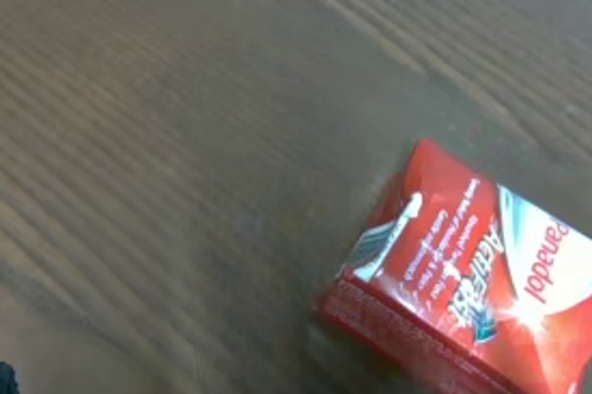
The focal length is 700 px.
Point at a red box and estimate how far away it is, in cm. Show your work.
Pixel: (472, 287)
Edges: (369, 229), (586, 361)
Apparent span = √((586 - 369)² + (361 - 229)²) = 254 px
True span ≈ 7.9 cm
Distance from the camera = focal length × true span / apparent span = 700 × 7.9 / 254 = 21.8 cm
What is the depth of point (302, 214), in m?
0.26
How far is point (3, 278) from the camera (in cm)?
21.3
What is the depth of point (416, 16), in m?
0.35
